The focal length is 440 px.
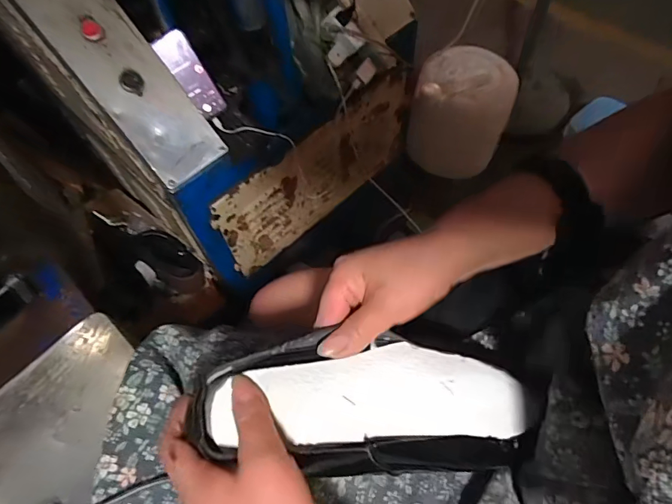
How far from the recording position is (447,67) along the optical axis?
134.2cm

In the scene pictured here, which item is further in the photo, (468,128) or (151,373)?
(468,128)

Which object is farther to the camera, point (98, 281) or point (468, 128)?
point (468, 128)

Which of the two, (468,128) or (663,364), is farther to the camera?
(468,128)

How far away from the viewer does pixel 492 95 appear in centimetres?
130.6

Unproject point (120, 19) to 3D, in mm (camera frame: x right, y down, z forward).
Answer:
(-348, -376, 709)

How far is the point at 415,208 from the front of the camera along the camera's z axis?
147.6 cm

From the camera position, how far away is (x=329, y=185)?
42.44 inches

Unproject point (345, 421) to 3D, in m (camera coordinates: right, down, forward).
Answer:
(0.007, 0.118, 0.304)

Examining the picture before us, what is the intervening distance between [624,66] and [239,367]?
1.979 m

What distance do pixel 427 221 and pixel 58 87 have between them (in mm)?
1080

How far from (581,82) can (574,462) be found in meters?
1.897

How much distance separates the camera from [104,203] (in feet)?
3.526

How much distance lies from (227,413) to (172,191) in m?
0.544

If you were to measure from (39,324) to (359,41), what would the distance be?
722mm

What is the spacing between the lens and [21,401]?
45.1cm

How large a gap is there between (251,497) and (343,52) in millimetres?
823

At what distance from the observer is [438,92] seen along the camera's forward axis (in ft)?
4.412

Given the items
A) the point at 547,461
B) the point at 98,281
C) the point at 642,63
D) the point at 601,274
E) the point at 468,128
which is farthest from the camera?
the point at 642,63

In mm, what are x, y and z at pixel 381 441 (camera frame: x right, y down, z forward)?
(31, 129, 299)

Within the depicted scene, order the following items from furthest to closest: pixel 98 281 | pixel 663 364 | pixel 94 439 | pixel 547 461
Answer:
1. pixel 98 281
2. pixel 94 439
3. pixel 547 461
4. pixel 663 364

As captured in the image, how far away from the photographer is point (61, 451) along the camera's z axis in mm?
429

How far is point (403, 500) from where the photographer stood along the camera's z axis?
352 mm
